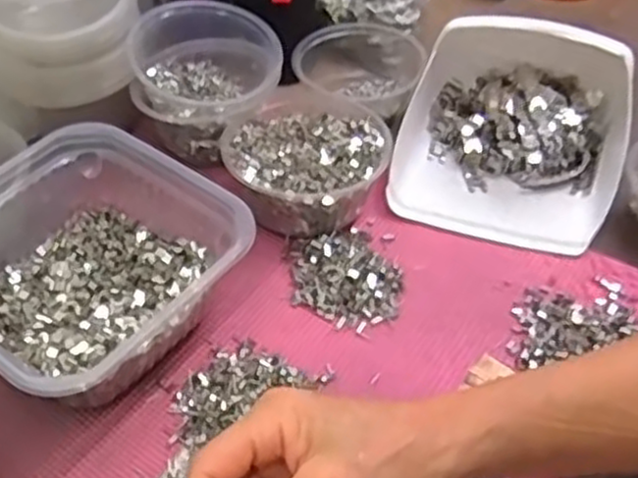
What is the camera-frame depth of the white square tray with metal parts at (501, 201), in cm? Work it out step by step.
Edge pixels: (541, 20), (489, 240)
Real span parallel to the image plane: about 16.8 cm
Span in the image = sqrt((541 - 489)^2 + (240 - 20)^2) = 226 px
Focal length: about 750 px
Depth = focal length * real span / span in the image = 750 * 16.8 / 226 = 55.8 cm
